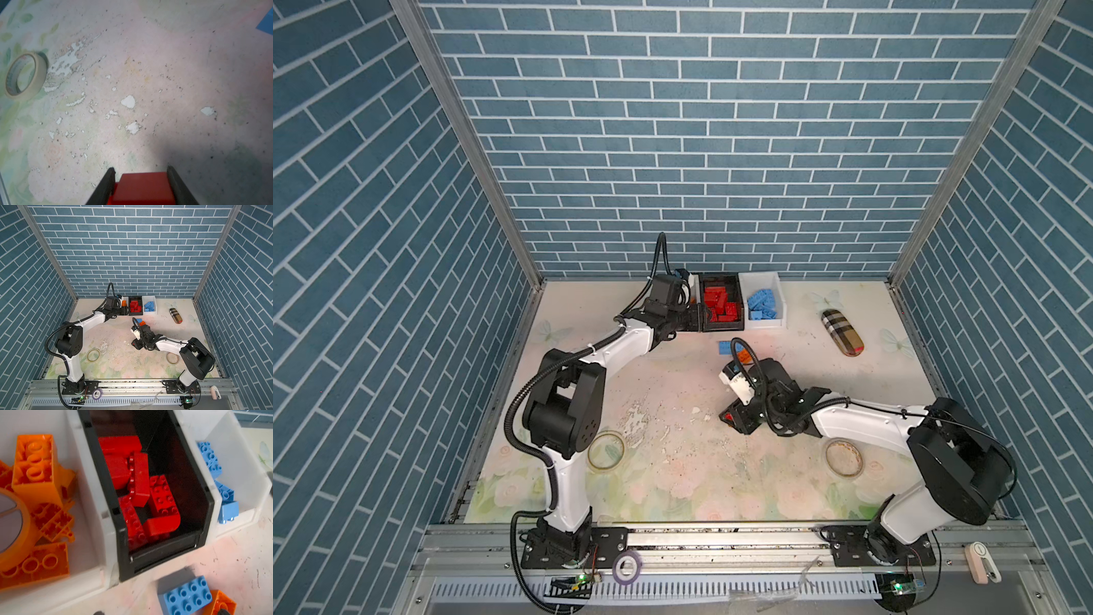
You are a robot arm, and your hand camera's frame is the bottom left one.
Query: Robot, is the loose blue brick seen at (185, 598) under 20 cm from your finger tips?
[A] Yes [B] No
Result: [A]
